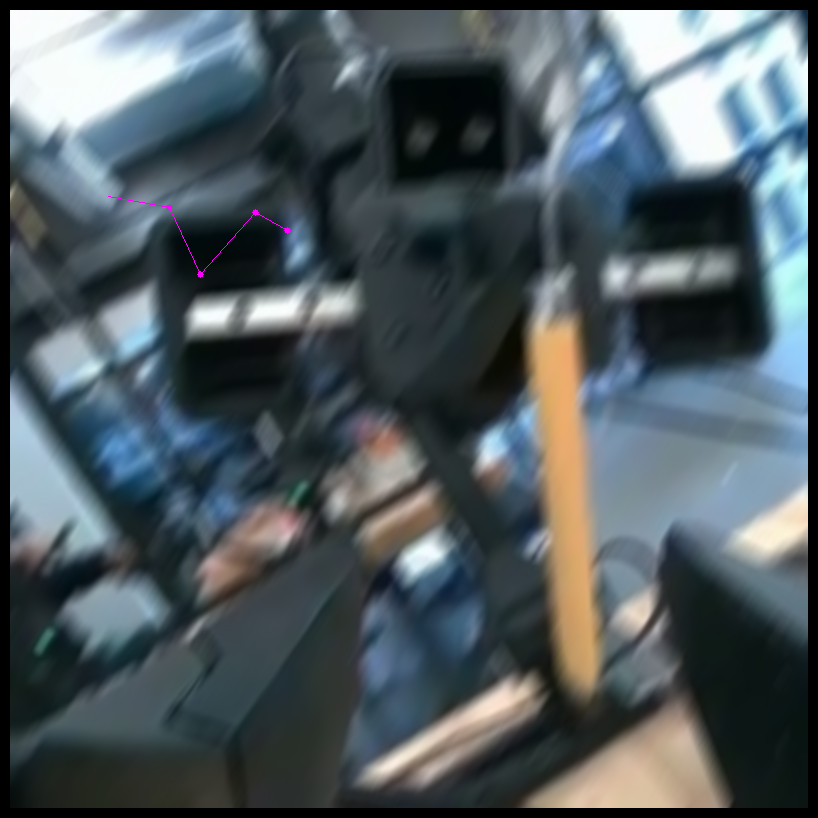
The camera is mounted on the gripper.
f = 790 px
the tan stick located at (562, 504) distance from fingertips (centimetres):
7.2
